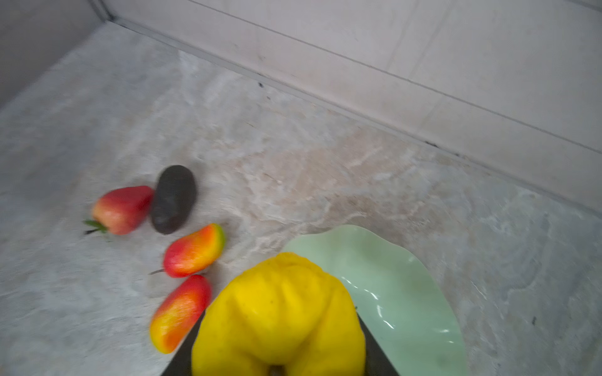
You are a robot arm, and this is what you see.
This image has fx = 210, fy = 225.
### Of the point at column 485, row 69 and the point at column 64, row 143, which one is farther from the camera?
the point at column 64, row 143

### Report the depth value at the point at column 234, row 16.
14.5 inches

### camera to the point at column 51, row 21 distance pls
17.1 inches

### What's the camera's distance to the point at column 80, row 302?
10.7 inches

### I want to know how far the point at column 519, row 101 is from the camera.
11.2 inches

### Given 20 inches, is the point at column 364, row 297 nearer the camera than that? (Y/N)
Y

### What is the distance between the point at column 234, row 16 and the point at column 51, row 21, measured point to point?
15.8 inches

